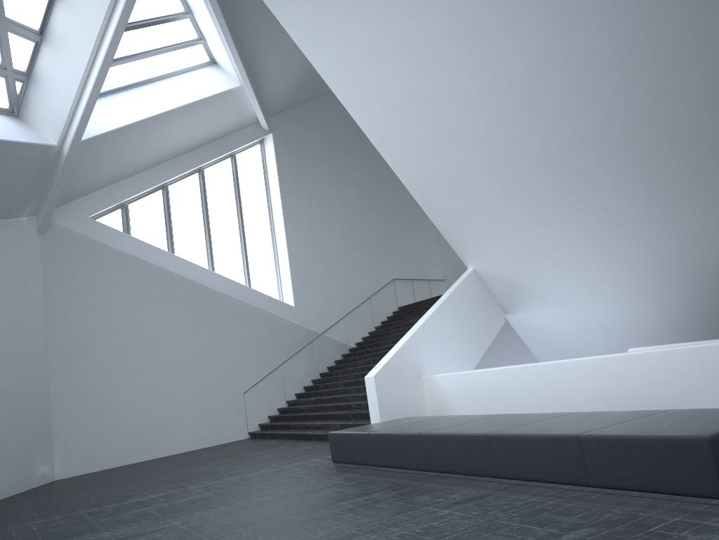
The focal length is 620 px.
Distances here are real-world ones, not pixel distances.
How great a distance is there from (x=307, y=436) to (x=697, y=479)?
35.5 ft

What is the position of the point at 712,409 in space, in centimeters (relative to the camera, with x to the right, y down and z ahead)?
(326, 129, 576)

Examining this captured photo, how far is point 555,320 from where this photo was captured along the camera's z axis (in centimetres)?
1703

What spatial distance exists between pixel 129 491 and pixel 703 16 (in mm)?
10619

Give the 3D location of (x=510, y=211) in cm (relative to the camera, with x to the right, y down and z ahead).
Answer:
(327, -126, 1353)

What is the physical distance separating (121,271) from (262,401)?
549 centimetres

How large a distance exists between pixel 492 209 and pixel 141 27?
9.03 m

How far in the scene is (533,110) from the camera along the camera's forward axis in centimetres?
1038

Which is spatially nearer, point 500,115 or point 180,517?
point 180,517

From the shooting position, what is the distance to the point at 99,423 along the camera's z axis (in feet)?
47.9

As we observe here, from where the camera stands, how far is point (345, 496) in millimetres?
7178

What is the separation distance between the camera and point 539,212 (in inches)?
508

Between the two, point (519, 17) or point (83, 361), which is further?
point (83, 361)

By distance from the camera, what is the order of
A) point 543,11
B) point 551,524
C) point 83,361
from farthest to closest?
point 83,361, point 543,11, point 551,524

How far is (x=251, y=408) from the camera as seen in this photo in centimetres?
1781

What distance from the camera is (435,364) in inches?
557

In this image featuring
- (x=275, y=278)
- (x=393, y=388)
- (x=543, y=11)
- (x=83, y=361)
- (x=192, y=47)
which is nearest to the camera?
(x=543, y=11)

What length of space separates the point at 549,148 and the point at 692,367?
4.48 metres

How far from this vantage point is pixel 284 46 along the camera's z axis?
18.0m

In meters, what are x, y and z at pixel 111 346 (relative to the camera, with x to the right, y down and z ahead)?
(-6.06, 1.86, 15.21)

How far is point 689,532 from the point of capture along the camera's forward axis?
419 cm

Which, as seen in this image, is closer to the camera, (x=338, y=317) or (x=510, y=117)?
(x=510, y=117)

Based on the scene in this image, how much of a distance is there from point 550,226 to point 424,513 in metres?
8.70
